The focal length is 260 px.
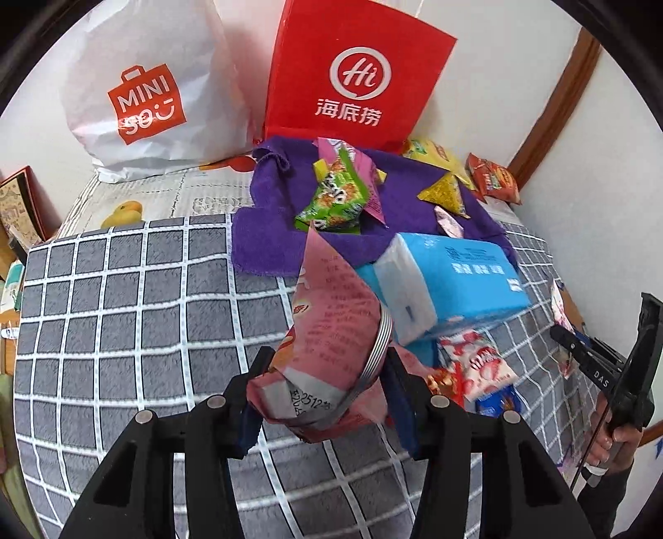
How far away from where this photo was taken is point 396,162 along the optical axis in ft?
1.212

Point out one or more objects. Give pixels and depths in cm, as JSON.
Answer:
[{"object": "purple cloth", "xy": [274, 232], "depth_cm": 19.9}, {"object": "crumpled pink snack bag", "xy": [327, 332], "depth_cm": 9.5}]

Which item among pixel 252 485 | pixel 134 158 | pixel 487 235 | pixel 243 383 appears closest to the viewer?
pixel 243 383

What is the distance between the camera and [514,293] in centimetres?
20.9

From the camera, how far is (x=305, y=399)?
83 millimetres

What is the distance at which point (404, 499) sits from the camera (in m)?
0.130

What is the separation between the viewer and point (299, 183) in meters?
0.303

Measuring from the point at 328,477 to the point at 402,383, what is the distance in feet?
0.348

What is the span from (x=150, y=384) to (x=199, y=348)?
0.159 feet

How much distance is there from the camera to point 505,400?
0.600 feet

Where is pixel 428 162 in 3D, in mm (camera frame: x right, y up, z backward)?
(184, 229, -397)

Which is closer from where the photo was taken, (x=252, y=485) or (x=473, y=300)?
(x=252, y=485)

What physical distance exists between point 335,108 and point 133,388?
39.1 centimetres

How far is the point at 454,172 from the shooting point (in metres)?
0.423

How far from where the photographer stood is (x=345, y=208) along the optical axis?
0.687 feet

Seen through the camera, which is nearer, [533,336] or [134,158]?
[134,158]

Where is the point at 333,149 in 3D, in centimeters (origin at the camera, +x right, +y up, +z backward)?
(0.7, 15.7, -25.8)

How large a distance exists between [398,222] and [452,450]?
0.949 feet
